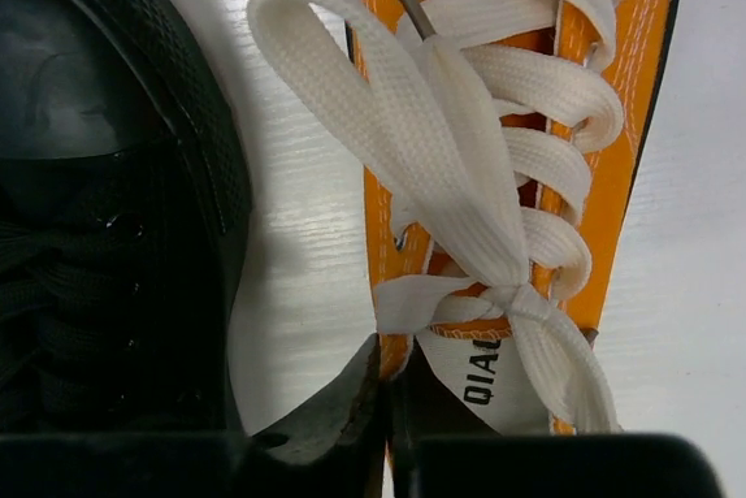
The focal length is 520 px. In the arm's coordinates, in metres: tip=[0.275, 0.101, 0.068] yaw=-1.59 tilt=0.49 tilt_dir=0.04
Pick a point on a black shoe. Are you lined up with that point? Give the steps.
Black shoe: at (124, 202)
Where the gripper would land: (400, 286)
Error right in the image ~ -0.068 m
Error up in the image ~ 0.044 m
Image right, in the arm's axes = (cos(yaw), sin(yaw)) = (cos(-1.59), sin(-1.59)) = (-0.019, -1.000)
Image up, in the arm's axes = (-sin(yaw), cos(yaw)) = (1.000, -0.019)
Move = error right * image right + error up * image up = -0.068 * (-0.019, -1.000) + 0.044 * (1.000, -0.019) = (0.045, 0.067) m
New position = tip + move = (0.275, 0.101) + (0.045, 0.067) = (0.320, 0.168) m
Distance to move = sqrt(0.045**2 + 0.067**2) = 0.081 m
Lined up (within 0.02 m)? 0.081 >= 0.02, so no
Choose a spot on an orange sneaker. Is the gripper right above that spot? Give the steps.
Orange sneaker: at (504, 263)
Where the gripper would land: (400, 286)
Error right in the image ~ 0.025 m
Error up in the image ~ 0.036 m
Image right, in the arm's axes = (cos(yaw), sin(yaw)) = (cos(-1.59), sin(-1.59)) = (-0.019, -1.000)
Image up, in the arm's axes = (-sin(yaw), cos(yaw)) = (1.000, -0.019)
Move = error right * image right + error up * image up = 0.025 * (-0.019, -1.000) + 0.036 * (1.000, -0.019) = (0.036, -0.026) m
New position = tip + move = (0.275, 0.101) + (0.036, -0.026) = (0.311, 0.075) m
Distance to move = sqrt(0.036**2 + (-0.026)**2) = 0.044 m
Lined up (within 0.02 m)? 0.044 >= 0.02, so no
